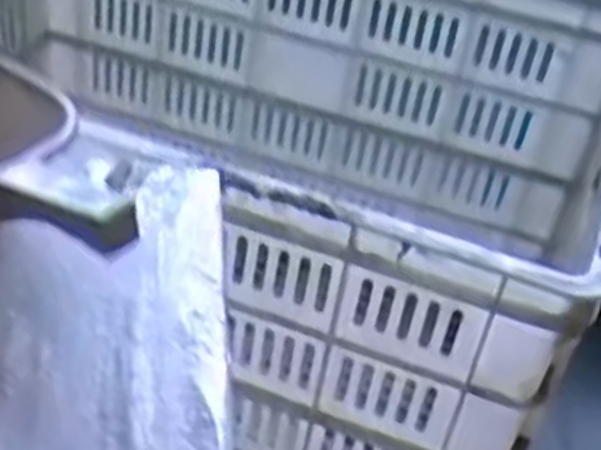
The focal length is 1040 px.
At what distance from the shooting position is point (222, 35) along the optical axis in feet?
3.939

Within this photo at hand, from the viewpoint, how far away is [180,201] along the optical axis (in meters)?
0.674

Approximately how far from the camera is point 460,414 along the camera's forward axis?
782 millimetres

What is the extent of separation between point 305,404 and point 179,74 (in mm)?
550

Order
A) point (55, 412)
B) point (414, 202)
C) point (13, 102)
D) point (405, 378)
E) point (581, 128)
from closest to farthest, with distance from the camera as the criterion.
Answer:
point (55, 412)
point (13, 102)
point (405, 378)
point (581, 128)
point (414, 202)

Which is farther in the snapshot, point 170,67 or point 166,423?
point 170,67

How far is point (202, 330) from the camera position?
1.900 feet

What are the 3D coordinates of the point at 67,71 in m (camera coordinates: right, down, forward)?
(-0.285, -0.187, 1.268)

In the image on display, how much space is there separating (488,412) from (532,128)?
478 millimetres

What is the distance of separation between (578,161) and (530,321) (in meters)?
0.492

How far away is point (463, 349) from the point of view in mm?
746

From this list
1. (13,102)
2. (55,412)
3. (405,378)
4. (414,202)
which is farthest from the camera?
(414,202)

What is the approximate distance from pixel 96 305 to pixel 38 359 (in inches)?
2.10

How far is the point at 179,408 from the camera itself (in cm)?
53.0

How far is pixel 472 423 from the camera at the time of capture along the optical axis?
78.4cm

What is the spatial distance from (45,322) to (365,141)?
0.686 m

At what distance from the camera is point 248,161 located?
1.290 metres

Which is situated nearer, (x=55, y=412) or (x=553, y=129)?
(x=55, y=412)

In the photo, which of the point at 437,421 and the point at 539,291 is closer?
the point at 539,291

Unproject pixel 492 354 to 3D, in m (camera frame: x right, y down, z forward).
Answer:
(0.134, 0.091, 0.739)

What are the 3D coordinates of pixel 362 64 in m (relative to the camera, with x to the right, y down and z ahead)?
(0.066, -0.175, 1.163)

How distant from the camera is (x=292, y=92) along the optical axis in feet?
3.970

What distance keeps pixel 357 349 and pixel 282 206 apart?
5.40 inches
